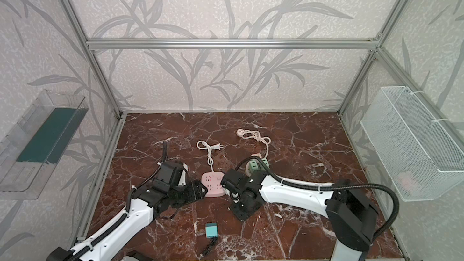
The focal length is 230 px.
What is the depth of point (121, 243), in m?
0.497
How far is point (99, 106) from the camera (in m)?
1.115
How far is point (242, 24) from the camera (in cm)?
93.4
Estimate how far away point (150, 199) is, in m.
0.588
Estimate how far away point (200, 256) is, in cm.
79.5
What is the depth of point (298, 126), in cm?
118.2
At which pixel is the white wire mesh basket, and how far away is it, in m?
(427, 169), 0.626 m
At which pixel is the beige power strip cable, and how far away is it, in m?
(244, 133), 1.126 m
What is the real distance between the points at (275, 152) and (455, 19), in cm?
72.1
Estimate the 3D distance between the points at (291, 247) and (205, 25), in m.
0.889
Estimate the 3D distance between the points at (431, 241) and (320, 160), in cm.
43.9
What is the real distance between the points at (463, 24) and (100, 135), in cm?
138.4
